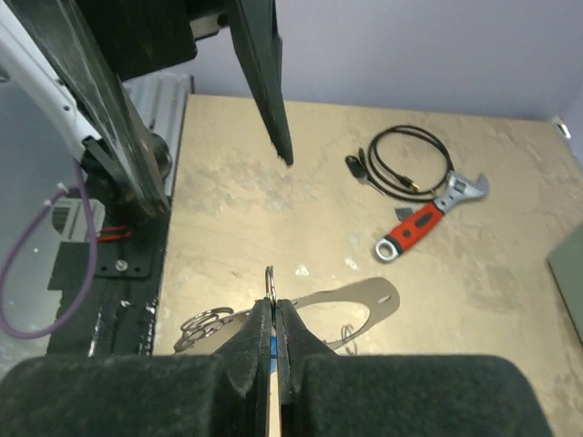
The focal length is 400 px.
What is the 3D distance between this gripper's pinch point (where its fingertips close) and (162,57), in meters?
0.12

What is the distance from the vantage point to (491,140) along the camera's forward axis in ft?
2.42

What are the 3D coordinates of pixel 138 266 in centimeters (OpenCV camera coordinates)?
(-19.1, 6.0, 48.8)

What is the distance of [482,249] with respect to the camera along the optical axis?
59.2 centimetres

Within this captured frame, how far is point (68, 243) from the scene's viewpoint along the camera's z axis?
19.38 inches

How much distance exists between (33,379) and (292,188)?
0.58 meters

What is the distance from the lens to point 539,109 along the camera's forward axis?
2.646 feet

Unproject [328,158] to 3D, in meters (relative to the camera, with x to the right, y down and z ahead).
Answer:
(0.059, -0.097, 0.649)

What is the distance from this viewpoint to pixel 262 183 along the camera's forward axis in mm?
602

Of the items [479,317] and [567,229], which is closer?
[479,317]

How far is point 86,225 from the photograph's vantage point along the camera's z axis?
0.51 m

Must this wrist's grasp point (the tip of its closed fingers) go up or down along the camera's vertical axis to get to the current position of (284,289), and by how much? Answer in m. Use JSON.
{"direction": "down", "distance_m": 0.064}

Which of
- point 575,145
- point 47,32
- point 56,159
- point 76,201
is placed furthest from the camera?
point 575,145

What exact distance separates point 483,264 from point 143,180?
554mm

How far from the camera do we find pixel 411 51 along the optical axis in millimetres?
685

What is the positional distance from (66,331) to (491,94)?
0.81 meters

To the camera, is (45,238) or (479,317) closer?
(45,238)

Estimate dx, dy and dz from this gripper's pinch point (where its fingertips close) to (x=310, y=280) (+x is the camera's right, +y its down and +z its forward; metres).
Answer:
(0.031, 0.054, 0.374)

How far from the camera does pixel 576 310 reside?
535 millimetres

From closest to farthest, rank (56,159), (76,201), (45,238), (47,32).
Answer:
(47,32) < (45,238) < (76,201) < (56,159)

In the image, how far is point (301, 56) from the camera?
681mm

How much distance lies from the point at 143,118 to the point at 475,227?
0.55 m

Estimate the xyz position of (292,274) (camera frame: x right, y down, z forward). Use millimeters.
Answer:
(1, 74, 523)

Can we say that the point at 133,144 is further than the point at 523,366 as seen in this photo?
No

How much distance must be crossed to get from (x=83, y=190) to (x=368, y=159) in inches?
16.82

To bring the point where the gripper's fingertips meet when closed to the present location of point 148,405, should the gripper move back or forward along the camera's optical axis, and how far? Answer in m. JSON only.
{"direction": "back", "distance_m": 0.117}

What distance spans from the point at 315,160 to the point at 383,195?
12.2 cm
